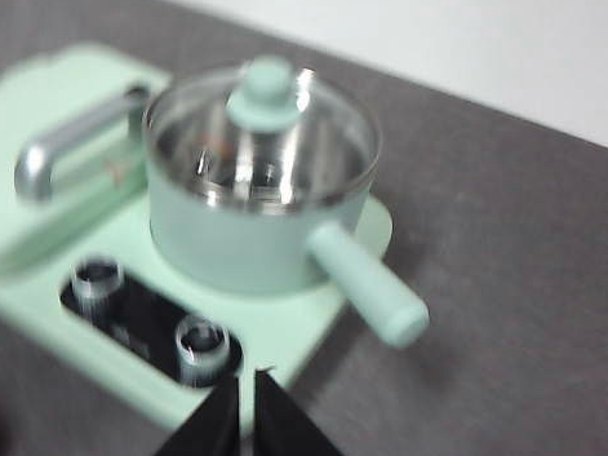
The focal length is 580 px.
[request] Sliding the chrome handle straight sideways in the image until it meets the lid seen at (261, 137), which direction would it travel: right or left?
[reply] right
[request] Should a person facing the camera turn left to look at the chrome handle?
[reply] no
